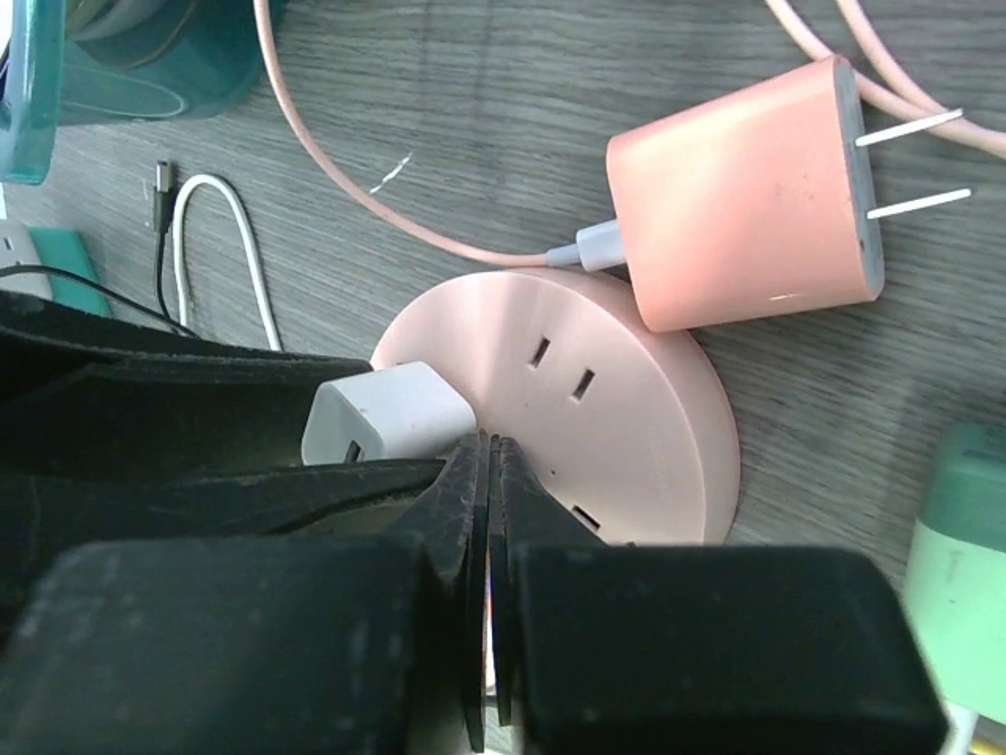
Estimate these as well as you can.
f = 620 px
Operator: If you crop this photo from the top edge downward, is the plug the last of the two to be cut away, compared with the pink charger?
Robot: yes
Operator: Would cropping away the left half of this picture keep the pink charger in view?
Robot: yes
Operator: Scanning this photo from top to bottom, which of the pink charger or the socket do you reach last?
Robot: the socket
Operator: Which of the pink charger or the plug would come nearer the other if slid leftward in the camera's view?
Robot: the pink charger
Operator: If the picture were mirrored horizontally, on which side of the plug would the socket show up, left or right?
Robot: left
